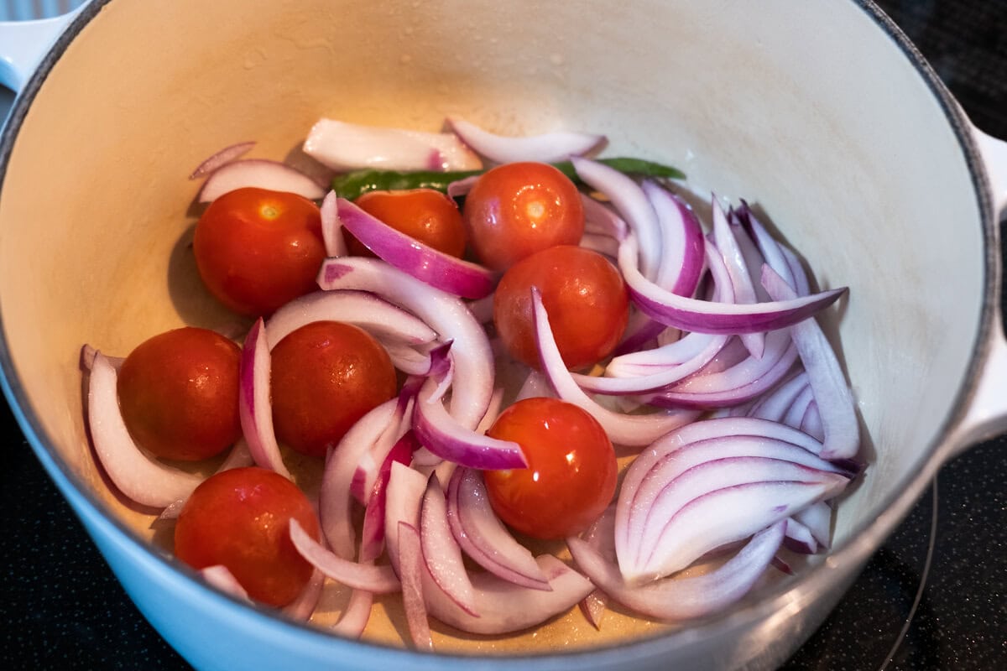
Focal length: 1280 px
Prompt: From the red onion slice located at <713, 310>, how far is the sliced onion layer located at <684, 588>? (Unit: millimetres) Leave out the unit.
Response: 65

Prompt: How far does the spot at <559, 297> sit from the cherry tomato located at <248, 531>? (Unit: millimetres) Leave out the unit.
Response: 85

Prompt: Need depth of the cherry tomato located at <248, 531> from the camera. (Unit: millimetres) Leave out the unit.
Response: 246

